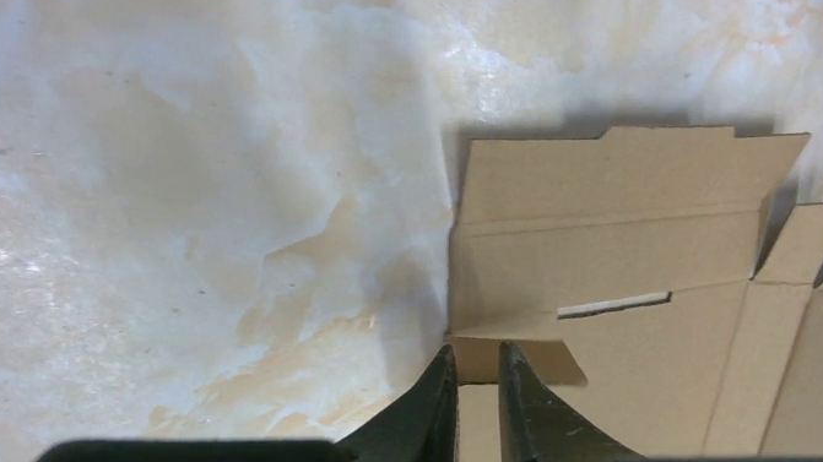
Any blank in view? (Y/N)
Y
